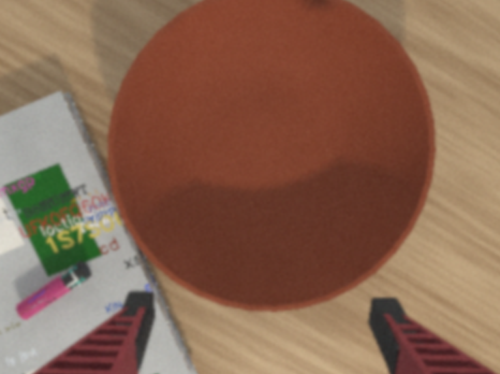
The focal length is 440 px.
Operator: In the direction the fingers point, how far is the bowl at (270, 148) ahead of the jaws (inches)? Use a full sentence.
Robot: Along the tool axis, the bowl at (270, 148) sits beyond the tool tip by 4.2 in.
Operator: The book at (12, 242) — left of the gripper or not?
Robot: Yes.
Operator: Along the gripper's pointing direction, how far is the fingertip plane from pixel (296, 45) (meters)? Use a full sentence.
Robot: Counting only the direction the gripper points, pixel (296, 45) is ahead of the jaw tips by 0.106 m.
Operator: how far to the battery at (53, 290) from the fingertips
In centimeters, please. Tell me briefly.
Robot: The battery at (53, 290) sits 13.5 cm from the gripper's fingertips.
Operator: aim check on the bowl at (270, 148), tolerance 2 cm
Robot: No.
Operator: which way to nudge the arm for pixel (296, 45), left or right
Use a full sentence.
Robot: Relative to the end effector, pixel (296, 45) falls on the right.
